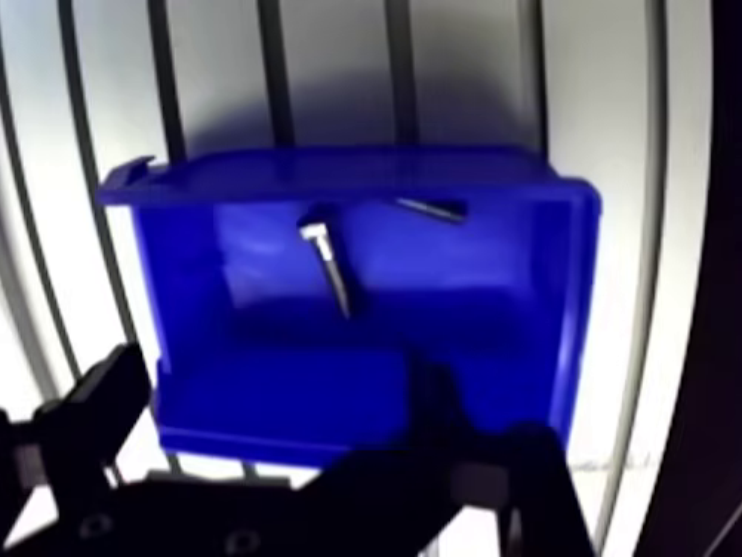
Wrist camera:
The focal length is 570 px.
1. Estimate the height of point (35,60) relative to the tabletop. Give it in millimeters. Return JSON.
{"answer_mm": 0}
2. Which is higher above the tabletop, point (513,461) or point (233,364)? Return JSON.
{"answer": "point (513,461)"}
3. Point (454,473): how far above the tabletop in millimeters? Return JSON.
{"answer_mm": 129}
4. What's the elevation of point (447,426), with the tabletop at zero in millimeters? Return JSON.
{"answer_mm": 120}
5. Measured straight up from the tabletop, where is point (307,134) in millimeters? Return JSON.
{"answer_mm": 0}
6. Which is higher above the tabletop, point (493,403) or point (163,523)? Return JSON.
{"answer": "point (163,523)"}
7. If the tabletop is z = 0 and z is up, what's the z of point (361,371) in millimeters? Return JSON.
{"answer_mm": 19}
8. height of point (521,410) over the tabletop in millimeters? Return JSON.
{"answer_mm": 45}
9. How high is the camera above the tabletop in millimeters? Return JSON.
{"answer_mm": 222}
